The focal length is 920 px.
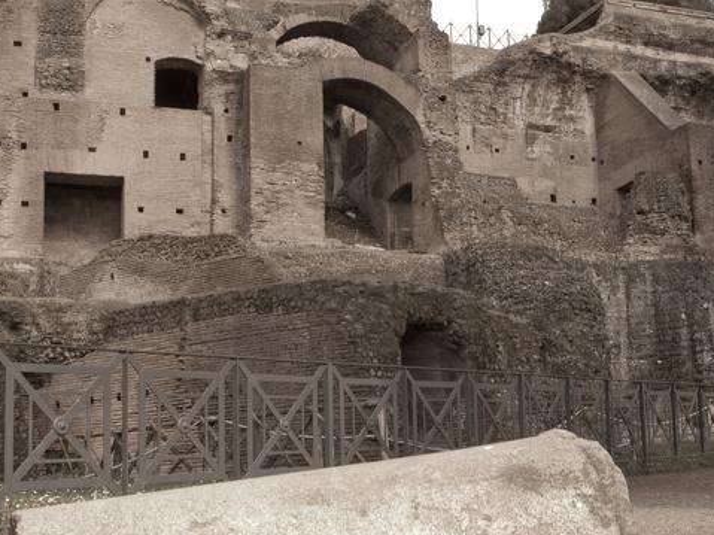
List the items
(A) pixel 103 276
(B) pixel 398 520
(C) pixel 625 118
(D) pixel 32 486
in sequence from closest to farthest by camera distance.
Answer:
1. (B) pixel 398 520
2. (D) pixel 32 486
3. (A) pixel 103 276
4. (C) pixel 625 118

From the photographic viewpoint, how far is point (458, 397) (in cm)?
995

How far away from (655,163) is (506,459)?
72.6 feet

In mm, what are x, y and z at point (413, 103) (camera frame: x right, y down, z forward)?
(1390, -3911, 22409)

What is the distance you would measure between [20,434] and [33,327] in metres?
1.82

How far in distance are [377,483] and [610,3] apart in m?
28.7

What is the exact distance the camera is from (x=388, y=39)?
2415 cm

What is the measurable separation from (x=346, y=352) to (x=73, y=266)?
28.1ft

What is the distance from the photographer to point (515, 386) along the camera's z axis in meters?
12.4

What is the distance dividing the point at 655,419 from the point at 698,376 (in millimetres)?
6822

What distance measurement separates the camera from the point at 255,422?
35.4 ft

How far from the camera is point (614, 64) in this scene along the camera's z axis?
89.2 ft

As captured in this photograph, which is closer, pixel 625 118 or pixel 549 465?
pixel 549 465

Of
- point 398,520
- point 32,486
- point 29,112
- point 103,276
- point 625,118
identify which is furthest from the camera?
point 625,118

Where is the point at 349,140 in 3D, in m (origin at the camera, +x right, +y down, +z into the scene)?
(-0.19, -3.93, 29.23)

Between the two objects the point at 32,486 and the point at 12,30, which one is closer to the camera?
the point at 32,486

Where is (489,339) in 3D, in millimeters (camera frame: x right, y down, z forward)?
(1967, 1062, 13441)

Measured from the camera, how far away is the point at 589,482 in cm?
344

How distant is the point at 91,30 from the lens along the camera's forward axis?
21.1 meters

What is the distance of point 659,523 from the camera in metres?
5.89

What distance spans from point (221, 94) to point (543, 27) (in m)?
21.7

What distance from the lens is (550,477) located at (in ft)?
11.3

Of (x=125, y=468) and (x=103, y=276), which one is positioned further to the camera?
(x=103, y=276)
